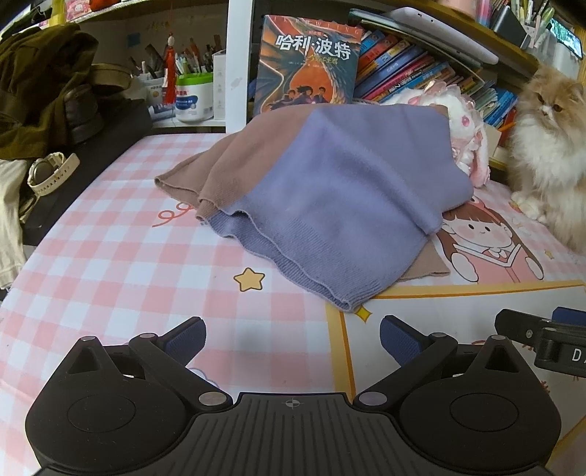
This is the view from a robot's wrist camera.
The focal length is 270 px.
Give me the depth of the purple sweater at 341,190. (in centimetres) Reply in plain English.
I'd say 31.1 centimetres.
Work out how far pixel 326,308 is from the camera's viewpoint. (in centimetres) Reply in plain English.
Depth: 21.4 centimetres.
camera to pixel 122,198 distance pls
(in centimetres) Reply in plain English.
It's roughly 29.2 centimetres from the lens.
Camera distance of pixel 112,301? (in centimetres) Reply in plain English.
Approximately 19.0 centimetres.
